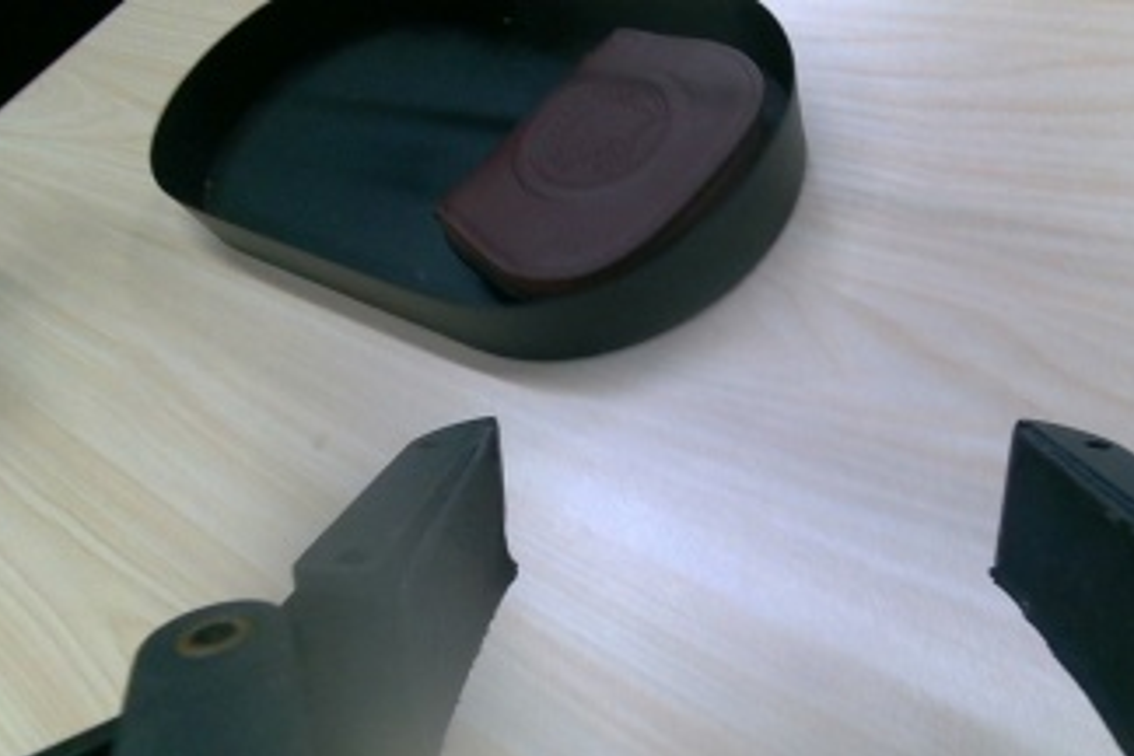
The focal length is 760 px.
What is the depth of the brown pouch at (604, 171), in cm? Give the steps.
Real span ≈ 10.9 cm
Opposite edges: (494, 282), (729, 47)
Apparent span = √((729 − 494)² + (282 − 47)²) = 332 px
Depth = focal length × real span ÷ apparent span = 760 × 10.9 ÷ 332 = 25.0 cm
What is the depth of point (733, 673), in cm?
18.0
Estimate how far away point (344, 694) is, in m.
0.069
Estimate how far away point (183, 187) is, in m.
0.329
